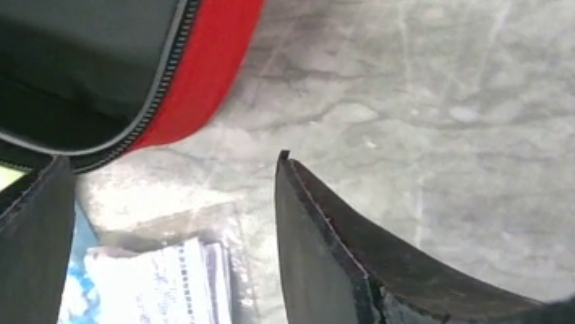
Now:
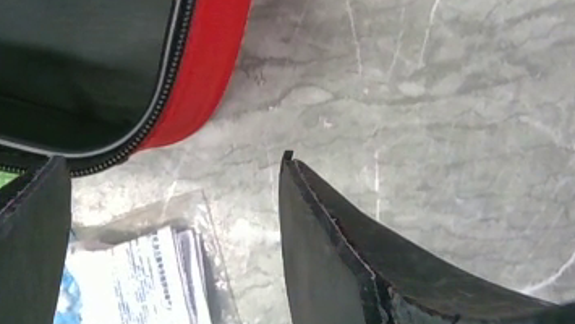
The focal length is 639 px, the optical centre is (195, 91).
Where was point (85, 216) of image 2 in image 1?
[108, 220]
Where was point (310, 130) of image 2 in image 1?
[352, 149]
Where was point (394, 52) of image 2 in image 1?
[447, 74]
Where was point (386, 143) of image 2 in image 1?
[432, 169]
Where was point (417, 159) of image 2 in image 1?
[464, 188]
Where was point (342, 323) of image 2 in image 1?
on the gripper
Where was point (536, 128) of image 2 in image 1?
out of view
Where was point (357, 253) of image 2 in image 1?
on the gripper
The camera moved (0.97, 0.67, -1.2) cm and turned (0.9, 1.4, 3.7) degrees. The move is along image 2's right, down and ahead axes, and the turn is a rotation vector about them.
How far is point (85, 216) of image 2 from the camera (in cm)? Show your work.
Match in image 1: (108, 220)
Lens distortion: small
Without the rotation = (108, 220) rotated by (-0.9, -1.4, -3.7) degrees = (101, 237)
Disparity in y = 237 − 216 = 21 px
Pixels from centre = 237 − 91 = 146 px
Depth = (focal length × move down − pixels from centre × move ahead) ÷ disparity = (639 × 0.67 − 146 × (-1.2)) ÷ 21 = (428.13 − (-175.2)) ÷ 21 = 603.33 ÷ 21 = 28.7 cm
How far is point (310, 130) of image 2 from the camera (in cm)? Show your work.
Match in image 1: (352, 149)
Lens distortion: small
Without the rotation = (352, 149) rotated by (-0.9, -1.4, -3.7) degrees = (339, 149)
Disparity in x = 339 − 310 = 29 px
Pixels from centre = 339 − 195 = 144 px
Depth = (focal length × move right − pixels from centre × move ahead) ÷ disparity = (639 × 0.97 − 144 × (-1.2)) ÷ 29 = (619.83 − (-172.8)) ÷ 29 = 792.63 ÷ 29 = 27.3 cm
